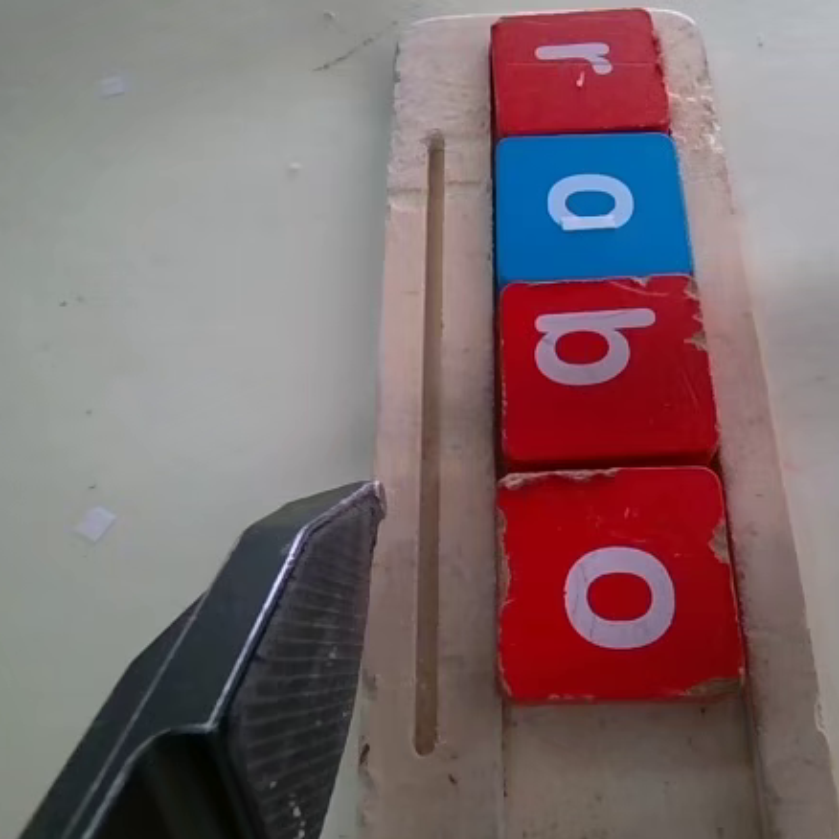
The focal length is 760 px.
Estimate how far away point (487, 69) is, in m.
0.15
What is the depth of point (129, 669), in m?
0.06
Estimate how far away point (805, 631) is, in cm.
10.6
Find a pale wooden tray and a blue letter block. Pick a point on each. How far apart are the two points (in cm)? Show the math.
Pale wooden tray: pixel (581, 813), depth ≈ 9.8 cm
Blue letter block: pixel (589, 202), depth ≈ 12.8 cm
Difference across the image ≈ 9.0 cm
Depth difference = 12.8 - 9.8 = 3.0 cm
Straight-line distance = √(difference across the image² + depth difference²) = √(9.0² + 3.0²) = 9.5 cm
